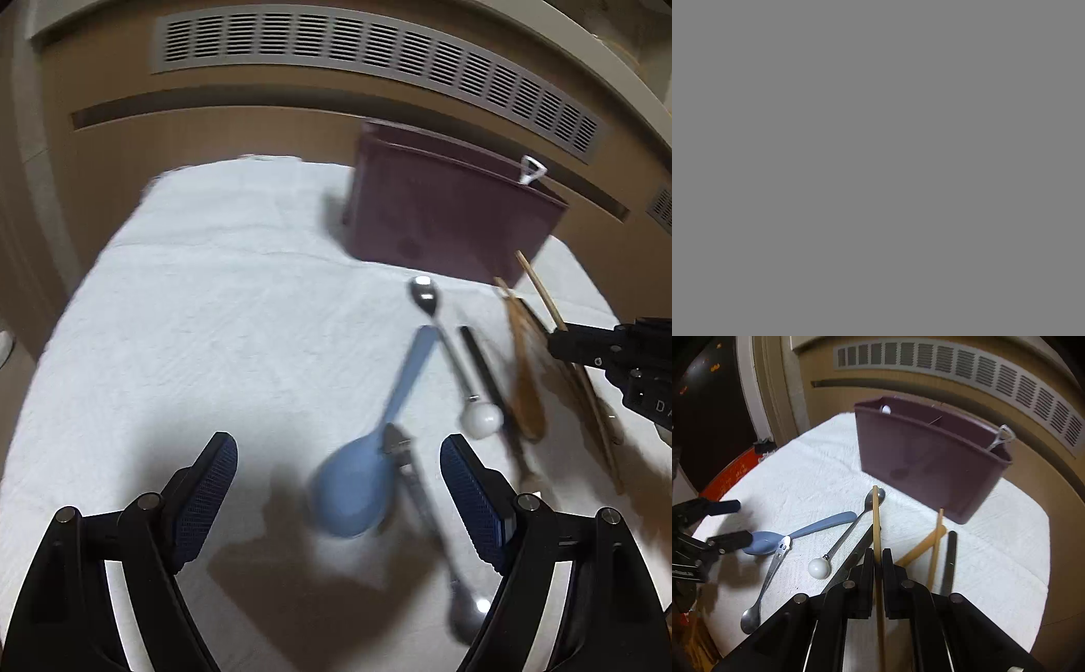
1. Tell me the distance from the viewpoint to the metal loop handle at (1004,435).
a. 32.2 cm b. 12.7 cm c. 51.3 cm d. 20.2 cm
b
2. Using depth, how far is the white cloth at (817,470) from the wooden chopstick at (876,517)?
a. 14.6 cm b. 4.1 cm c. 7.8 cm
a
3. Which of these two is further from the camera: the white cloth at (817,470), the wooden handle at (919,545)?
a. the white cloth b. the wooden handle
a
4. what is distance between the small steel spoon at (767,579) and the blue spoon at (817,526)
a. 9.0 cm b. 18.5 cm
a
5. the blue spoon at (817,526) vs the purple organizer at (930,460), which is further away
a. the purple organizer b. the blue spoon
b
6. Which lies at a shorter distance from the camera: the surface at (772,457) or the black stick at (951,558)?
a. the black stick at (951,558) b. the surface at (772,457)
a
